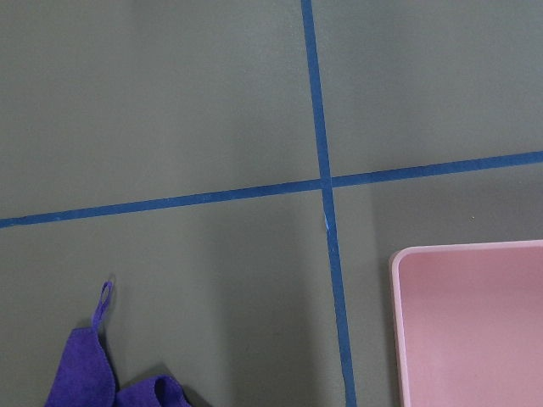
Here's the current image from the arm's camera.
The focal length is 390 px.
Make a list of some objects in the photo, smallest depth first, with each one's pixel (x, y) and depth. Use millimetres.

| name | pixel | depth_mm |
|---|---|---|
| pink plastic bin | [468, 318] | 345 |
| purple cloth | [85, 377] | 407 |

